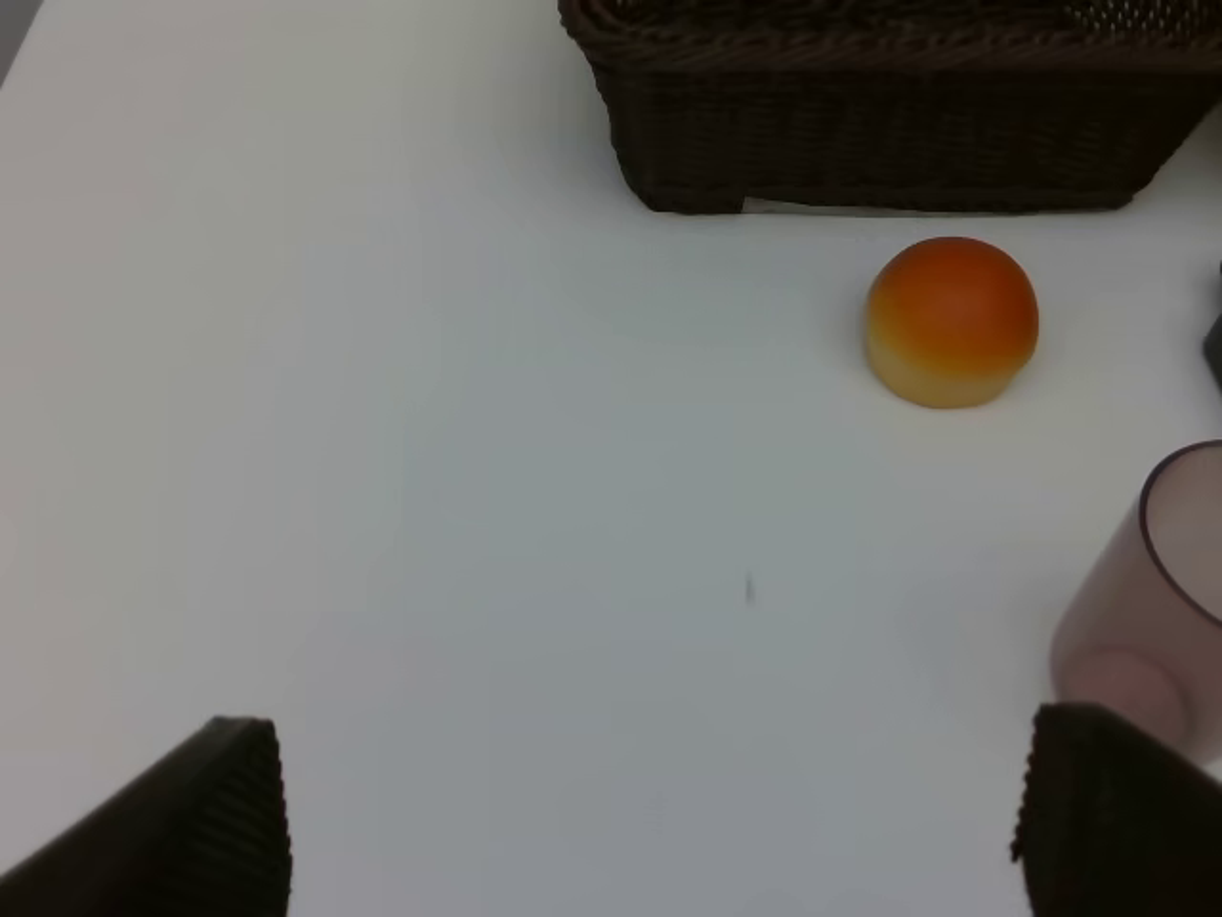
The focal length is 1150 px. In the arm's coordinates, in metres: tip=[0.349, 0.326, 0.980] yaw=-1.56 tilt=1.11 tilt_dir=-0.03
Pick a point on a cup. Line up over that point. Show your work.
Cup: at (1165, 575)
Spot straight below the gripper: below the picture
Gap right in the picture ≈ 0.147 m
Gap up in the picture ≈ 0.115 m
Picture right, in the arm's axes = (cos(yaw), sin(yaw)) = (cos(-1.56), sin(-1.56)) = (0.011, -1.000)
Picture up, in the arm's axes = (-sin(yaw), cos(yaw)) = (1.000, 0.011)
Move = gap right × picture right + gap up × picture up = 0.147 × (0.011, -1.000) + 0.115 × (1.000, 0.011) = (0.117, -0.146) m
Goal = tip + move = (0.349, 0.326) + (0.117, -0.146) = (0.466, 0.180) m
Distance to move = √(0.117² + (-0.146)²) = 0.187 m
Lined up to begin with (within 0.02 m)? 0.187 ≥ 0.02, so no
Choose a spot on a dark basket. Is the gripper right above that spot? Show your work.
Dark basket: at (900, 115)
Spot straight below the gripper: below the picture
Gap right in the picture ≈ 0.121 m
Gap up in the picture ≈ 0.349 m
Picture right, in the arm's axes = (cos(yaw), sin(yaw)) = (cos(-1.56), sin(-1.56)) = (0.011, -1.000)
Picture up, in the arm's axes = (-sin(yaw), cos(yaw)) = (1.000, 0.011)
Move = gap right × picture right + gap up × picture up = 0.121 × (0.011, -1.000) + 0.349 × (1.000, 0.011) = (0.350, -0.117) m
Goal = tip + move = (0.349, 0.326) + (0.350, -0.117) = (0.699, 0.209) m
Distance to move = √(0.350² + (-0.117)²) = 0.369 m
Lined up (within 0.02 m)? 0.369 ≥ 0.02, so no
